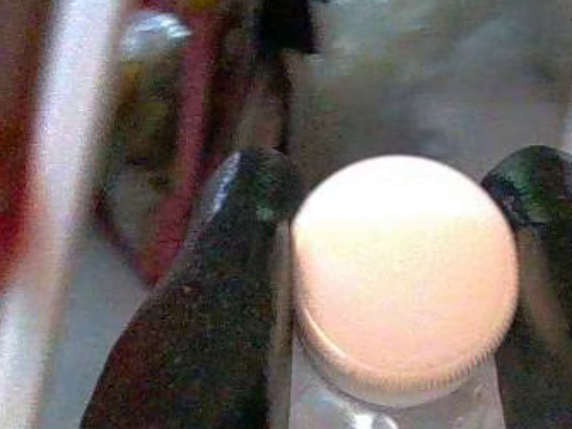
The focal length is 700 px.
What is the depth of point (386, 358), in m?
0.075
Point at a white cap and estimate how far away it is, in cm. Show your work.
Location: (403, 250)
Opposite edges: (399, 155), (412, 404)
Span in pixels = √((412 - 399)² + (404 - 155)²) = 249 px
True span ≈ 2.9 cm
Distance = focal length · true span / span in pixels = 700 · 2.9 / 249 = 8.2 cm
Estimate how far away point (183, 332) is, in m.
0.062
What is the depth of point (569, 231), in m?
0.076
